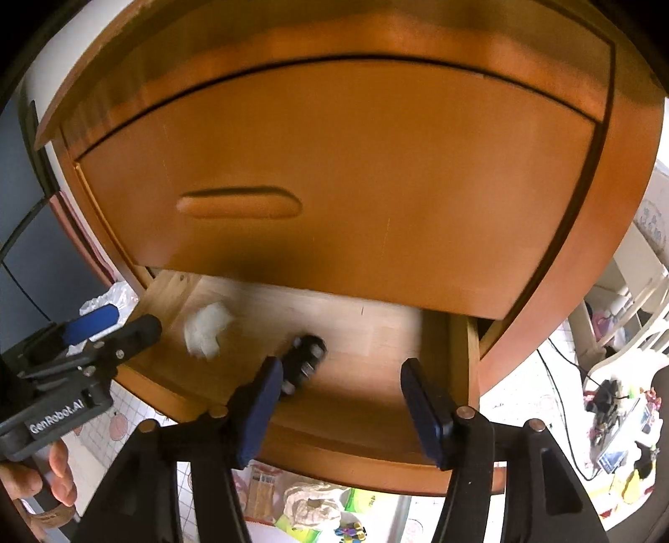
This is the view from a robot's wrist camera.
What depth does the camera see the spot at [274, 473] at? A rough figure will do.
Roughly 326mm.

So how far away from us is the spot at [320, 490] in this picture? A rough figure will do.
Around 297mm.

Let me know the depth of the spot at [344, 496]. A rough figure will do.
The depth is 286mm.

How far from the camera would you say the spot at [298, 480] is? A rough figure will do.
The camera is 317mm from the spot at [298, 480].

